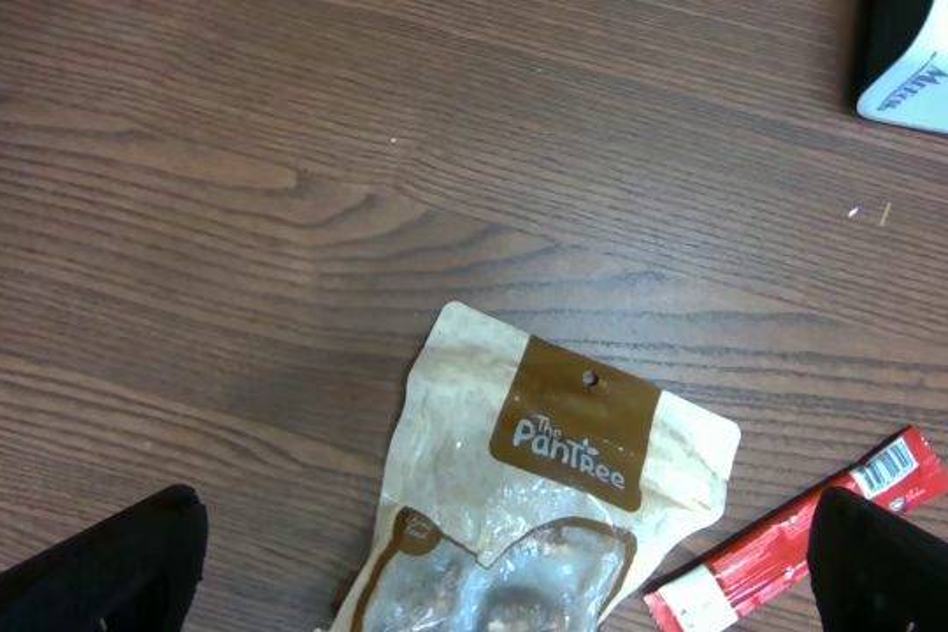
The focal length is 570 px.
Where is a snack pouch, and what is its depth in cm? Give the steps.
Position in the image: (559, 466)
Endpoints: (387, 464), (665, 551)
Apparent size = √((665 − 387)² + (551 − 464)²) = 291 px
Real size ≈ 13.3 cm
Distance from the camera = focal length × real size ÷ apparent size = 570 × 13.3 ÷ 291 = 26.1 cm
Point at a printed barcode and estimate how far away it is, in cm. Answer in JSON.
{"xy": [890, 466], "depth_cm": 27.4}
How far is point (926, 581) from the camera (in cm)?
6.6
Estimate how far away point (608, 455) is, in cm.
25.3
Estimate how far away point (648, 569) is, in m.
0.26
